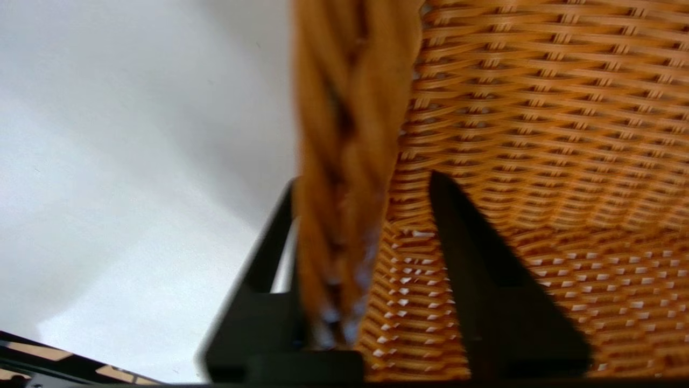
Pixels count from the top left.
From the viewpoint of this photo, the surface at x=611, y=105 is 14 centimetres away.
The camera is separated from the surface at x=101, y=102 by 13 centimetres.
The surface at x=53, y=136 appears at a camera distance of 14 centimetres.
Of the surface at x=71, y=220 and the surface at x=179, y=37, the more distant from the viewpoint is the surface at x=71, y=220.
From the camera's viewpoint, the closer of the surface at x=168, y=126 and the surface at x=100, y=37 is the surface at x=100, y=37.
